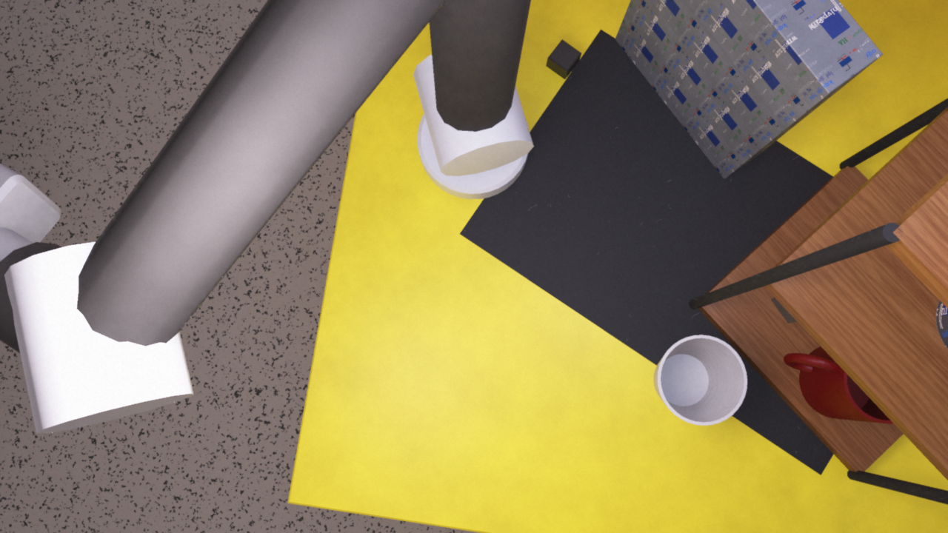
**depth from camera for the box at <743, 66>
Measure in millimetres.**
Relative to the camera, the box at <743, 66> sits at a depth of 734 millimetres.

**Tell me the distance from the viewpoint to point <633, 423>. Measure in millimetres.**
The distance between the camera and point <633, 423> comes out to 885 millimetres.

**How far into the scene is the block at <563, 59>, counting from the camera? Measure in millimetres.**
The depth of the block at <563, 59> is 913 millimetres.

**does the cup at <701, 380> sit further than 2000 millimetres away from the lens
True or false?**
false

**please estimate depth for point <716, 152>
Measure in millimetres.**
The camera sees point <716, 152> at a depth of 896 millimetres.

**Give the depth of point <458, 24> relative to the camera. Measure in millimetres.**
Along the camera's viewing axis, point <458, 24> is 537 millimetres out.

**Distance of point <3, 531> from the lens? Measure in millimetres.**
The z-distance from the camera to point <3, 531> is 1630 millimetres.

